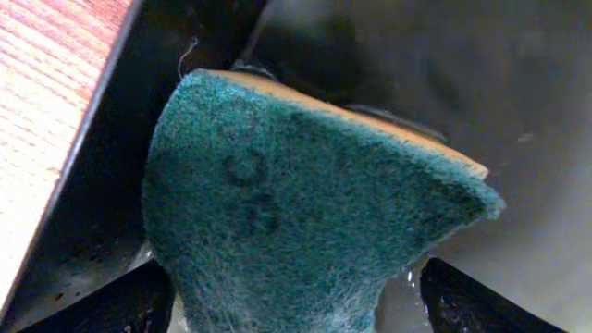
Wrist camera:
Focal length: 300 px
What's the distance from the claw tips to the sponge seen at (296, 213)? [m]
0.041 m

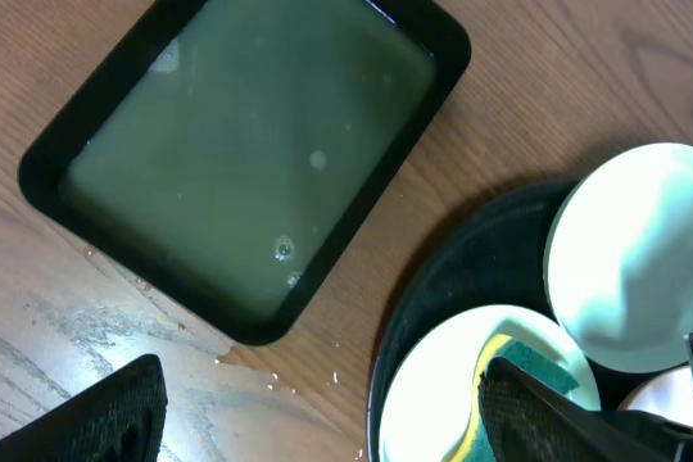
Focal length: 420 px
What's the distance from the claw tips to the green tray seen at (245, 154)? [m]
0.229 m

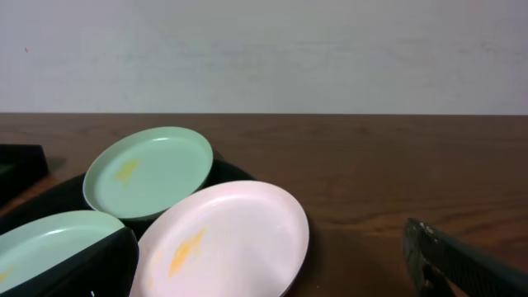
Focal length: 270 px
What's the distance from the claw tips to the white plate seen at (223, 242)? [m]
0.208 m

